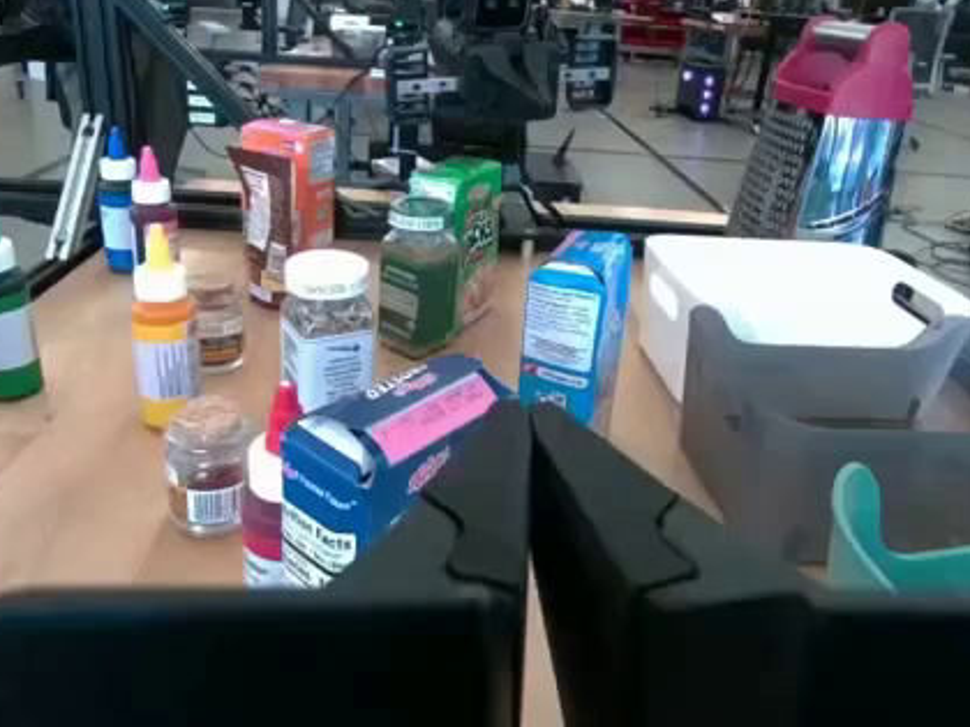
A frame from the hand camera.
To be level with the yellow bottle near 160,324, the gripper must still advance 28.0 cm.
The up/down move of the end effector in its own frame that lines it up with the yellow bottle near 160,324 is 9.5 cm down.
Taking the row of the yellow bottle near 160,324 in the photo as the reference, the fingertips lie below it.
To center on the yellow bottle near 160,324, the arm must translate left.
